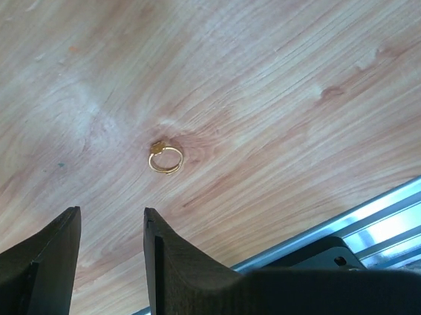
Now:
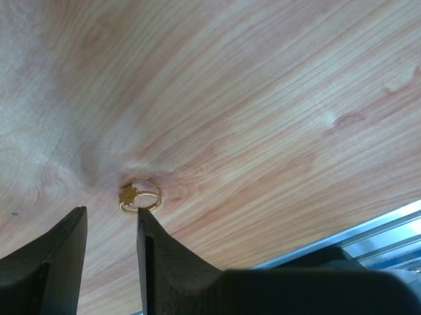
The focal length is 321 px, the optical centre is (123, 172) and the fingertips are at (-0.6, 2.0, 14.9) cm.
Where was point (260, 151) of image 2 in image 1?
[265, 117]
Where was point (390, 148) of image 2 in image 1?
[369, 124]
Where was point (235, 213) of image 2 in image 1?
[244, 183]
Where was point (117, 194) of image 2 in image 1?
[147, 151]
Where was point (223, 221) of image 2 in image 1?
[233, 192]
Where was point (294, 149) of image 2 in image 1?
[291, 117]
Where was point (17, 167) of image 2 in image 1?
[74, 115]
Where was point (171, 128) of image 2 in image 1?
[196, 89]
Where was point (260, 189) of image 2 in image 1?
[265, 157]
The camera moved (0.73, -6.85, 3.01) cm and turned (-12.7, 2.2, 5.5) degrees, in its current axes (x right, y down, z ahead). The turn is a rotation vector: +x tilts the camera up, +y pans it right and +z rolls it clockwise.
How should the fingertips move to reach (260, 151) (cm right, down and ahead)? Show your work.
Match in image 1: (265, 117)
Lens distortion: small
Without the rotation = (265, 117) rotated by (12.7, -2.2, -5.5) degrees = (250, 27)
Parallax in y = 27 - 151 = -124 px
Pixels from centre = 27 - 172 = -145 px
Depth = (focal length * move down - pixels from centre * move ahead) / parallax = (321 * (-6.85) - (-145) * 3.01) / (-124) = (-2198.85 - (-436.45)) / (-124) = -1762.4 / (-124) = 14.2 cm
Right of the camera = (x - centre x) * depth / focal length = (260 - 123) * 14.2 / 321 = 6.1 cm
Down from the camera = (y - centre y) * depth / focal length = (151 - 172) * 14.2 / 321 = -0.9 cm
From the fingertips = (right, down, depth) - fingertips = (6.1, -0.9, 14.2) - (-0.6, 2.0, 14.9) = (6.7, -2.9, -0.7) cm
If I closed now, would that point be between the fingertips? no
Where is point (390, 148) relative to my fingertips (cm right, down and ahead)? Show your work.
Match in image 1: (369, 124)
Lens distortion: small
Without the rotation = (369, 124) rotated by (12.7, -2.2, -5.5) degrees = (356, 26)
Parallax in y = 26 - 148 = -122 px
Pixels from centre = 26 - 172 = -146 px
Depth = (focal length * move down - pixels from centre * move ahead) / parallax = (321 * (-6.85) - (-146) * 3.01) / (-122) = (-2198.85 - (-439.46)) / (-122) = -1759.39 / (-122) = 14.4 cm
Right of the camera ≈ 12.2 cm
Down from the camera ≈ -1.1 cm
From the fingertips = (right, down, depth) - fingertips = (12.2, -1.1, 14.4) - (-0.6, 2.0, 14.9) = (12.8, -3.1, -0.5) cm
If I closed now, would that point be between the fingertips? no
